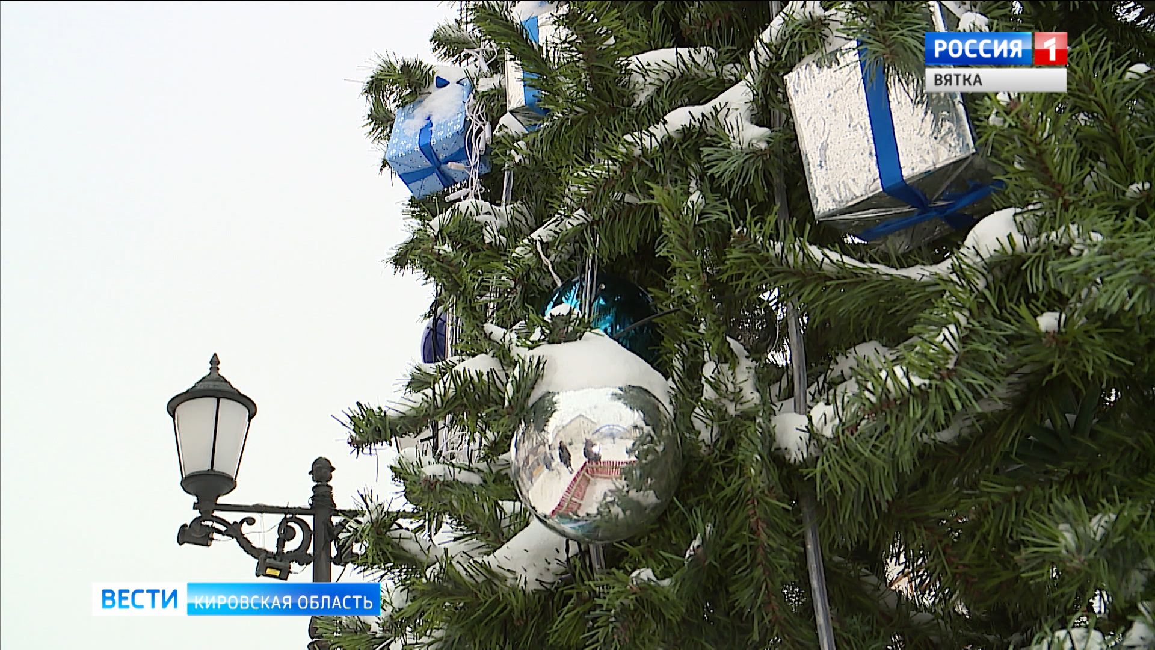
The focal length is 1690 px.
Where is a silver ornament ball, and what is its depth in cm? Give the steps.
Location: (596, 461)
Endpoints: (513, 470), (680, 454)
Apparent size = sqrt((680 - 513)^2 + (470 - 454)^2) = 168 px
Actual size ≈ 21.1 cm
Distance from the camera = focal length * actual size / apparent size = 1690 * 21.1 / 168 = 212.3 cm
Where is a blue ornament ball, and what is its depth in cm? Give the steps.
Location: (615, 311)
Endpoints: (566, 282), (656, 337)
Apparent size = sqrt((656 - 566)^2 + (337 - 282)^2) = 105 px
Actual size ≈ 15.2 cm
Distance from the camera = focal length * actual size / apparent size = 1690 * 15.2 / 105 = 244.6 cm
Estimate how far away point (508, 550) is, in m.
2.31
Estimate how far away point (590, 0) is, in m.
2.36
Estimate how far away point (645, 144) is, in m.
2.29
